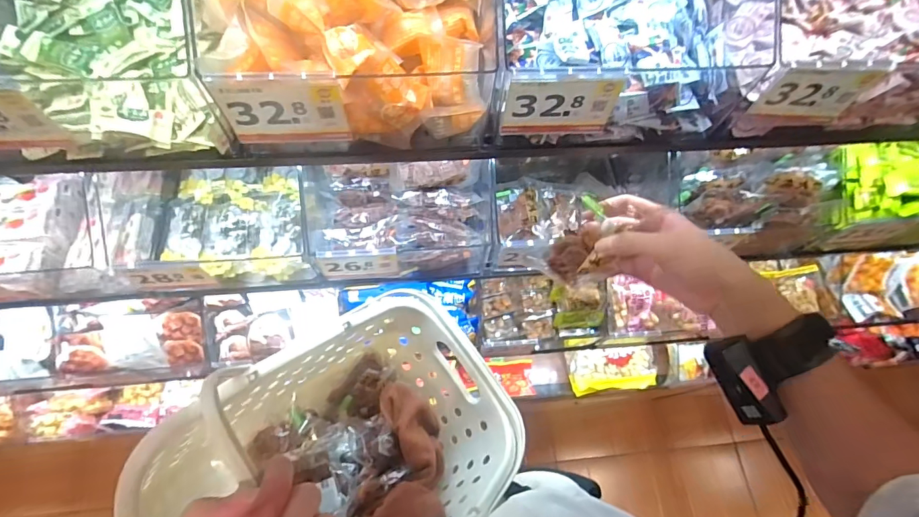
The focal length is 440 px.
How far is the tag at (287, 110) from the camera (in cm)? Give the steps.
Edge pixels: (205, 79), (351, 139)
True size: about 12.5 cm
Size in pixels = sqrt((351 - 205)^2 + (139 - 79)^2) = 158 px
Depth = focal length * true size / size in pixels = 440 * 12.5 / 158 = 34.8 cm
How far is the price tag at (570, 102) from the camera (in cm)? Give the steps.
Edge pixels: (504, 106), (617, 103)
True size: about 9.4 cm
Size in pixels = sqrt((617 - 504)^2 + (106 - 103)^2) = 113 px
Depth = focal length * true size / size in pixels = 440 * 9.4 / 113 = 36.6 cm
